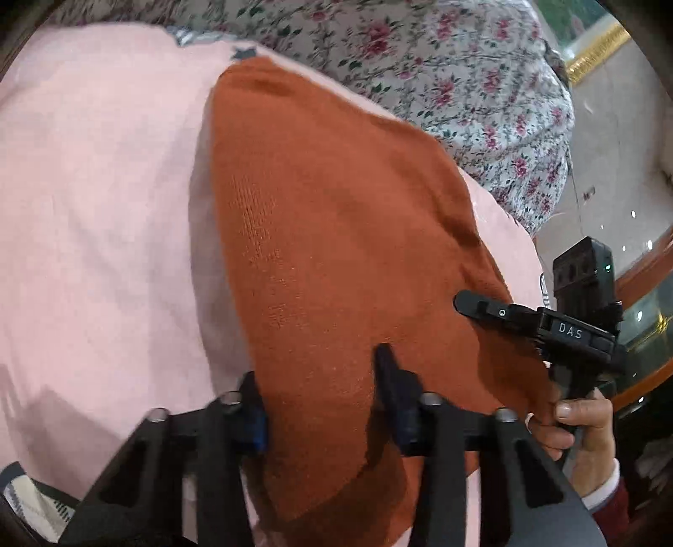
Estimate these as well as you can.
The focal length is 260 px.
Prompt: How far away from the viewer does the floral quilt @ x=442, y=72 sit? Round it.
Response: approximately 23 cm

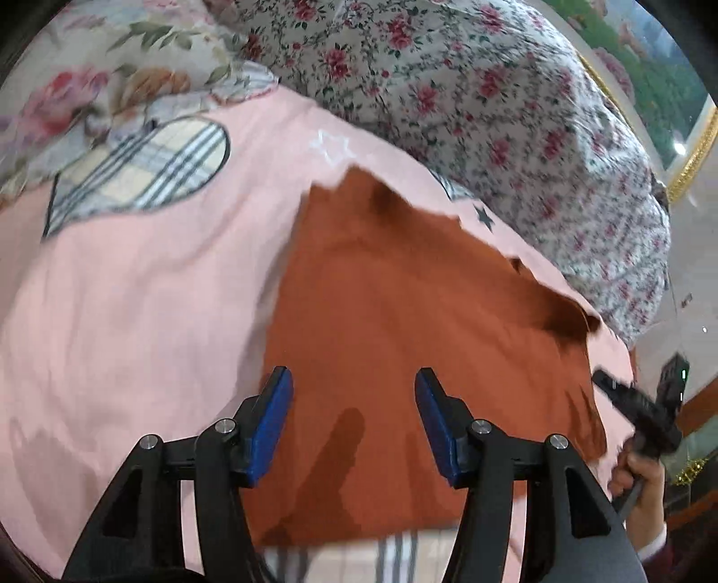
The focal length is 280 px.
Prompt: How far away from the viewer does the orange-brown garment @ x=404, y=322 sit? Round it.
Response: approximately 20 cm

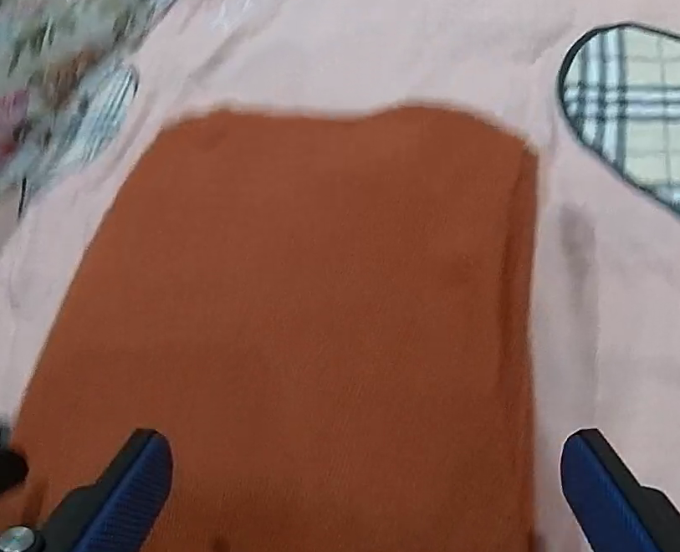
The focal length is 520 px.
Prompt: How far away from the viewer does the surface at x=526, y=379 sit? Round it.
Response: approximately 15 cm

